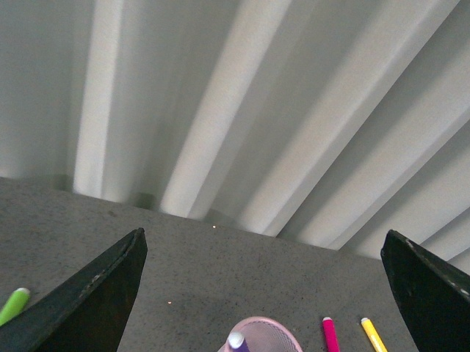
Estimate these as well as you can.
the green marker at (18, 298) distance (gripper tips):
33.6 cm
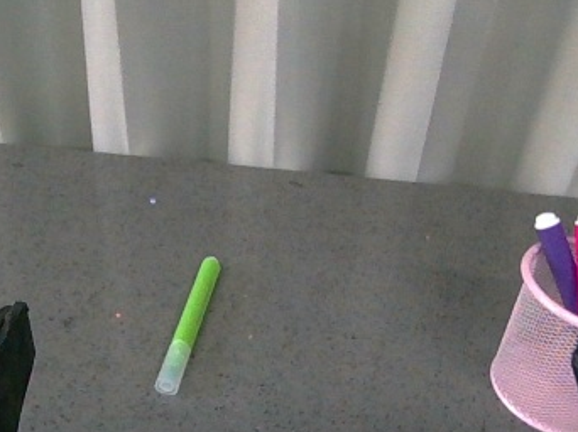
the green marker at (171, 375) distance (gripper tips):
36.1 cm
